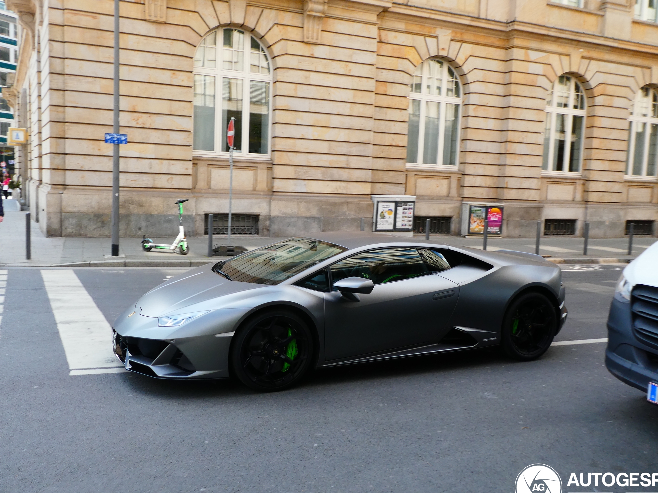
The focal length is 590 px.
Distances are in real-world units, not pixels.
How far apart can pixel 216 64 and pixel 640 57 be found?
16524 mm

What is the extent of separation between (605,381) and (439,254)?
1.92 metres

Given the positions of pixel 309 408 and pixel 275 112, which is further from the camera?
pixel 275 112

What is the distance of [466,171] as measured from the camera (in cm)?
2073

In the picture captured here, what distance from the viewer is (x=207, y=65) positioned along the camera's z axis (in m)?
17.1

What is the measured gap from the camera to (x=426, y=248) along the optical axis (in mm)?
5787

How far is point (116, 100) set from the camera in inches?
508

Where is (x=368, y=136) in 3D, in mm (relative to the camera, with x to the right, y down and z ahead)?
(1252, -3510, 18671)

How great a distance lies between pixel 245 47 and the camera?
1748 cm

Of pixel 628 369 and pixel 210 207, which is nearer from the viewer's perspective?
pixel 628 369

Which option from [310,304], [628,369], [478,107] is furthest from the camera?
[478,107]

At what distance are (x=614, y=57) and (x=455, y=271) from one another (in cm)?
2052

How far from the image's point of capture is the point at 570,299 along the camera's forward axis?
31.9 feet

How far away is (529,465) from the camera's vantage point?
3.74 meters

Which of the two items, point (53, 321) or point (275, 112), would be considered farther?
point (275, 112)

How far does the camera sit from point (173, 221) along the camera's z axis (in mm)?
16406

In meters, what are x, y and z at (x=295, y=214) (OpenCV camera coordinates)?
(-1.02, -0.98, 17.84)

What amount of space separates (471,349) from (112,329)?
333 centimetres

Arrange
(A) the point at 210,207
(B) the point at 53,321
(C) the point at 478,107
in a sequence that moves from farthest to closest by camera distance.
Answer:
(C) the point at 478,107 > (A) the point at 210,207 > (B) the point at 53,321

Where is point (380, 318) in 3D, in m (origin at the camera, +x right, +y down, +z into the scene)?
(0.45, 0.64, 5.18)

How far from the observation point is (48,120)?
608 inches

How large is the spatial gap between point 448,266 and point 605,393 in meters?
1.76

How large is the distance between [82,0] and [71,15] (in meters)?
0.51
